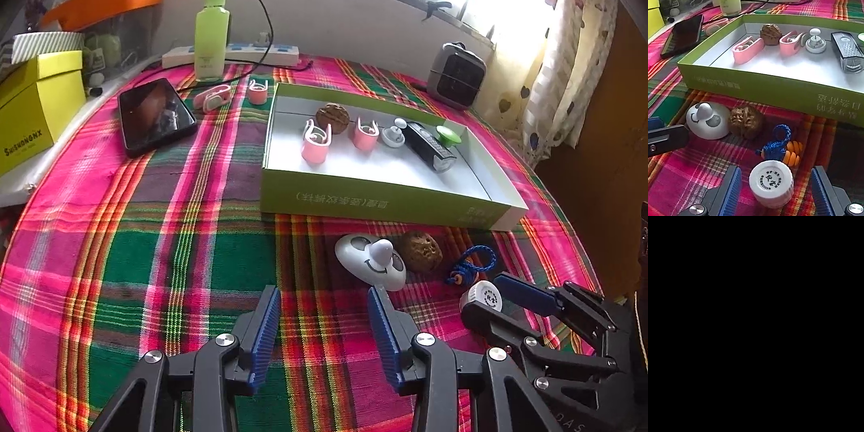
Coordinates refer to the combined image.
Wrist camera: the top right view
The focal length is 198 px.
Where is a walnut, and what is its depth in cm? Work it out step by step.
Pixel: (747, 120)
Edge pixels: (730, 115), (761, 128)
Size in pixels = sqrt((761 - 730)**2 + (128 - 115)**2) = 34 px
Physical size ~ 2.6 cm
Distance = focal length * physical size / size in pixels = 198 * 2.6 / 34 = 15.1 cm
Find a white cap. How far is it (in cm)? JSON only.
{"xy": [771, 183], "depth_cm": 11.3}
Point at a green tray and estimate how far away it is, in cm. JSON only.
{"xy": [785, 96], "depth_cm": 16.1}
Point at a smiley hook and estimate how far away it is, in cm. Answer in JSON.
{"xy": [708, 119], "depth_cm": 15.3}
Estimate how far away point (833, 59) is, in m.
0.218
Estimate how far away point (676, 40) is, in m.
0.313
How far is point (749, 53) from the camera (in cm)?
23.1
